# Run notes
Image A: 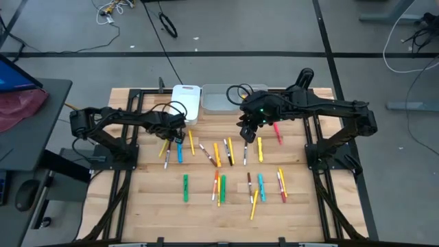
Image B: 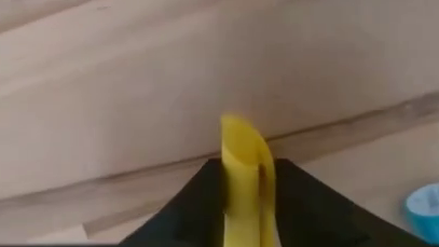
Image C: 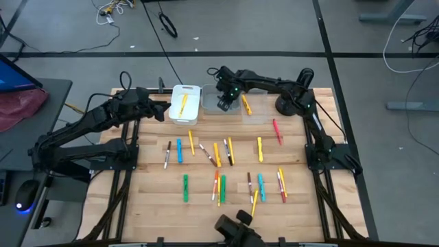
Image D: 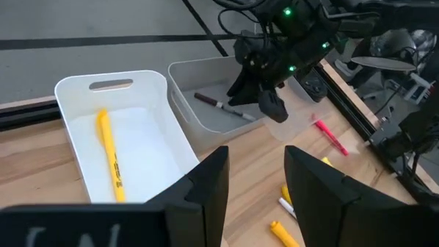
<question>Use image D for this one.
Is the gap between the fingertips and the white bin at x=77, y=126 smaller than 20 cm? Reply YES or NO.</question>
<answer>NO</answer>
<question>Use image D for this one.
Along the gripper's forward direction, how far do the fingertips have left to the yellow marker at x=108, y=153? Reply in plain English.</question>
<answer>Looking down the gripper's axis, the fingertips are behind the yellow marker at x=108, y=153 by 18.8 cm.</answer>
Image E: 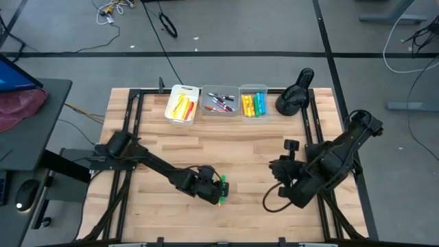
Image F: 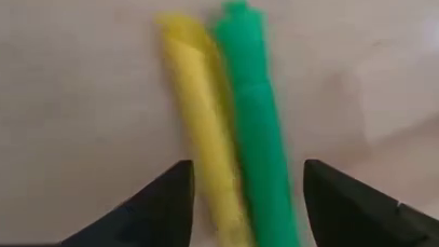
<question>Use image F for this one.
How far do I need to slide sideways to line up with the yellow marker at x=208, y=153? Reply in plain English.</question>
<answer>Measured sideways from the fingers, the position of the yellow marker at x=208, y=153 is 1.4 cm left.</answer>
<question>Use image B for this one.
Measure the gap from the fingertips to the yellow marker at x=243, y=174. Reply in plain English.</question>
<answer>Measured at the fingertips, my distance to the yellow marker at x=243, y=174 is 1.5 cm.</answer>
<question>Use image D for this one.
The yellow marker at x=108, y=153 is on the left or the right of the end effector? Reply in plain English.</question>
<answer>To bring the tool in line with the yellow marker at x=108, y=153, nudge it left.</answer>
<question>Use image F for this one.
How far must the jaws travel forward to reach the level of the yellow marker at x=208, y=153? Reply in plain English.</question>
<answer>Projected onto the approach axis, the distance from the fingertips to the yellow marker at x=208, y=153 comes to 1.4 cm.</answer>
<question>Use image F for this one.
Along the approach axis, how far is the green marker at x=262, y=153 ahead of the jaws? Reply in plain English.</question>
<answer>Counting only the direction the gripper points, the green marker at x=262, y=153 is ahead of the jaw tips by 1.7 cm.</answer>
